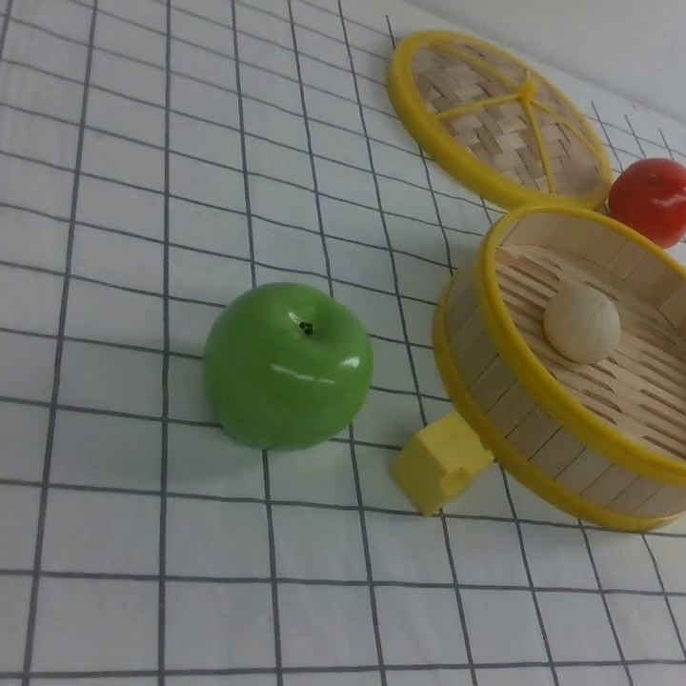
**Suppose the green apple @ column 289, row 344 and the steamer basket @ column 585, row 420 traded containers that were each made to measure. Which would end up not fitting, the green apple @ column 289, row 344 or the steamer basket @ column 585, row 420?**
the steamer basket

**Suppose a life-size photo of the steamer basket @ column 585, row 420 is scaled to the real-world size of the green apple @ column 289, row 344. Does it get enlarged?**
no

